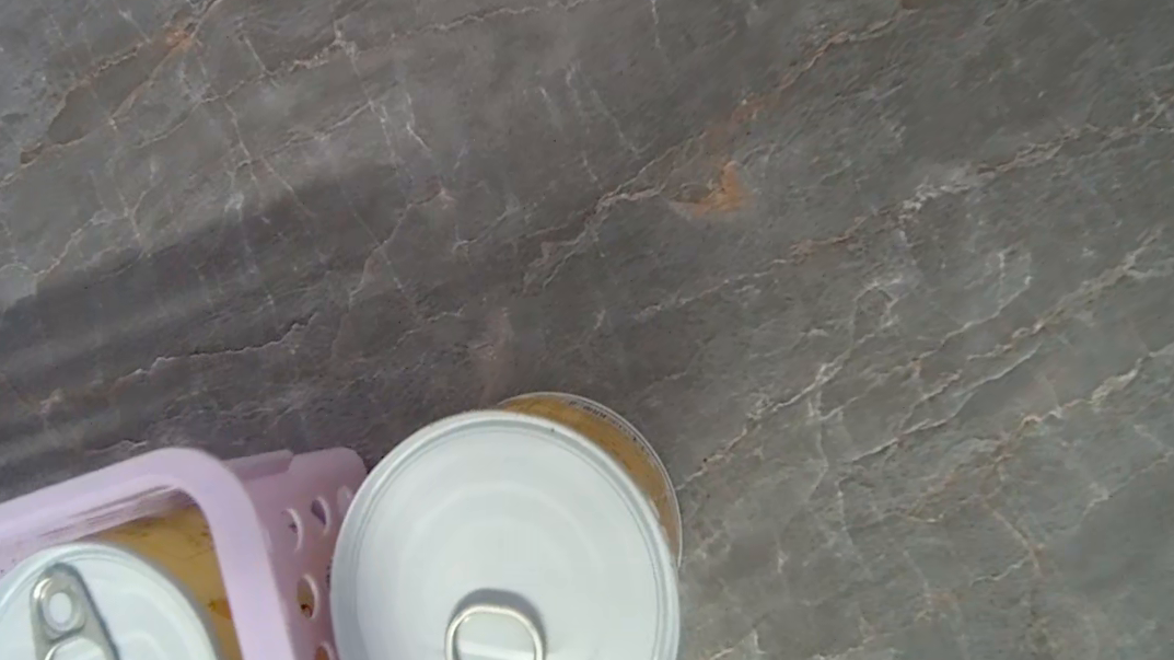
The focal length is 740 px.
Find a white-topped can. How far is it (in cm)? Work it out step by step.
Pixel: (507, 550)
Edge pixels: (331, 600), (677, 596)
Span in pixels = √((677 − 331)² + (600 − 596)²) = 346 px
Physical span ≈ 7.3 cm
Distance = focal length × physical span / span in pixels = 740 × 7.3 / 346 = 15.6 cm
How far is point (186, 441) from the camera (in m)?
0.235
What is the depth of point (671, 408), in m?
0.208
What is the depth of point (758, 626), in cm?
20.2
